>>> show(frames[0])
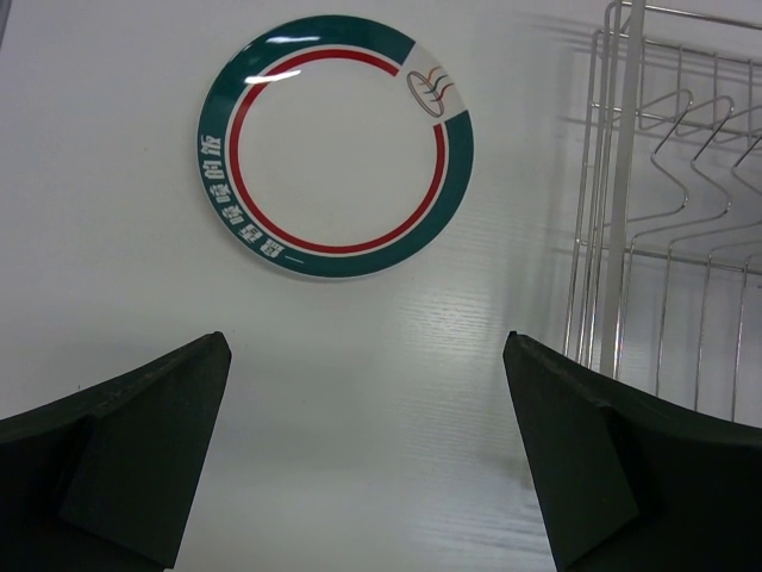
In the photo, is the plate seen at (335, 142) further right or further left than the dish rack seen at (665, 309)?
Left.

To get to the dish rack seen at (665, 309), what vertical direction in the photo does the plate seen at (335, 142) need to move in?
Down.

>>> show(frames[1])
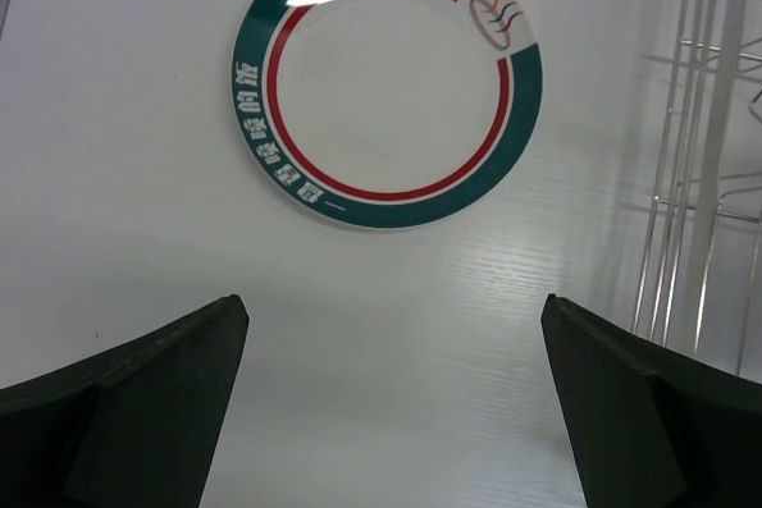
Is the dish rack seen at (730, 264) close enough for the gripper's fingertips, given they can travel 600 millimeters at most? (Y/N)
Y.

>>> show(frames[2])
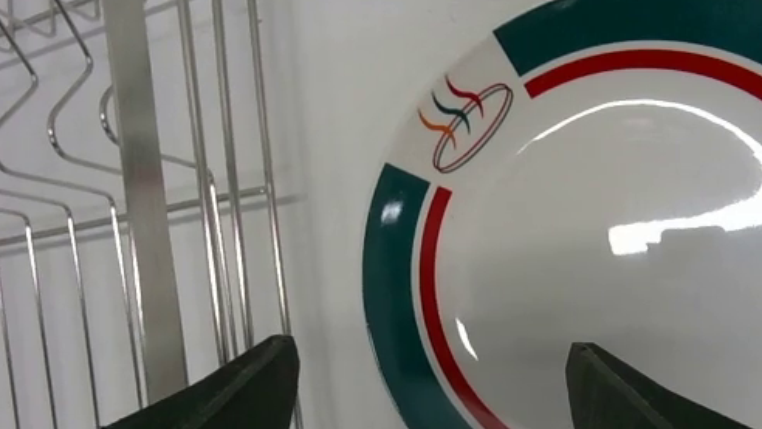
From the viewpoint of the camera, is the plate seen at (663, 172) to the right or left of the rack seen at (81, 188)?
Right.

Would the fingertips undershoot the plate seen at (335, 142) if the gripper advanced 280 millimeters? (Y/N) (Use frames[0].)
N.

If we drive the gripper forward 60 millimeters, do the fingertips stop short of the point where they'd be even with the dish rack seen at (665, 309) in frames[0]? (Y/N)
Y.

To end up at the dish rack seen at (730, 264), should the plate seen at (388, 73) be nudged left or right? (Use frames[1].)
Right.

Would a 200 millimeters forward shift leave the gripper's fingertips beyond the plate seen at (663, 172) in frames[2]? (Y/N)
Y.

